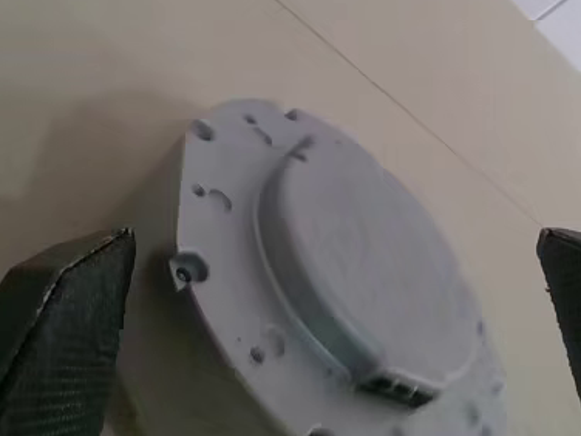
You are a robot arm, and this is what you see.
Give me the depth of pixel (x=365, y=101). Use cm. 26.4
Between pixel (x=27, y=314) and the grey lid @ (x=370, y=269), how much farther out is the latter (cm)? 5.5
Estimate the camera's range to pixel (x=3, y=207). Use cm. 12.4
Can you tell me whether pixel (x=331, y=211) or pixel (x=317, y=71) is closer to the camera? pixel (x=331, y=211)
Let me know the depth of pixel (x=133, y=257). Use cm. 9.9
